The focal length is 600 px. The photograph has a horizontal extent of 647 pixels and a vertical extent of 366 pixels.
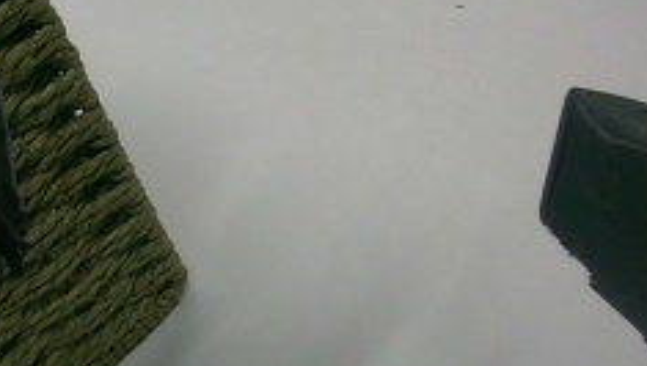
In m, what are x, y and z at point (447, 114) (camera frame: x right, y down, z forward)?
(0.046, -0.026, 0.232)

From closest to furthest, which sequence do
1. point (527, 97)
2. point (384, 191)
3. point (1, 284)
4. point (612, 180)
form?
1. point (612, 180)
2. point (1, 284)
3. point (384, 191)
4. point (527, 97)

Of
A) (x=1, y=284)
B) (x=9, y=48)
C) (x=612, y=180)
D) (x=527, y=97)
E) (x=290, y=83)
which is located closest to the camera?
(x=612, y=180)

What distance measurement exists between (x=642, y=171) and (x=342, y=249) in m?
0.122

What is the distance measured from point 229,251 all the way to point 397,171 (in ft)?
0.212

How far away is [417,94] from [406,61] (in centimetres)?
2.3

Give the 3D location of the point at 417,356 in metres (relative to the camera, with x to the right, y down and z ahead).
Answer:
(0.024, 0.046, 0.168)

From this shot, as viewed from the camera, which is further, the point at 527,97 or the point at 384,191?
the point at 527,97

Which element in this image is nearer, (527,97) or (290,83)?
(527,97)

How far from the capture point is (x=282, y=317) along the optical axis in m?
0.180

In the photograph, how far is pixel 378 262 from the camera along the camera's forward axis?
0.623 ft

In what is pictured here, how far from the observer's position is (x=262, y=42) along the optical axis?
0.930ft

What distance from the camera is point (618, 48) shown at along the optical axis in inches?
9.66

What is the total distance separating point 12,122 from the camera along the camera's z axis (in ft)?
0.389

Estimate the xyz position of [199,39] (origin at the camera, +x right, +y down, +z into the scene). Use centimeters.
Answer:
(-6.3, -7.2, 29.3)

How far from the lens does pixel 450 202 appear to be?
20.3 centimetres

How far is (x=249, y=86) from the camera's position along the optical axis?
261 mm

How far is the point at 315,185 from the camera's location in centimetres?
21.5

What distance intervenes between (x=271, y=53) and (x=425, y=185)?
10.8cm

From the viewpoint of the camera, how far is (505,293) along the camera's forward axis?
0.178 m

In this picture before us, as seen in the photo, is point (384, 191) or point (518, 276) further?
point (384, 191)

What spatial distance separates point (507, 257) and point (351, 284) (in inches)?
1.82

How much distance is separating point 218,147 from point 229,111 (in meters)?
0.022
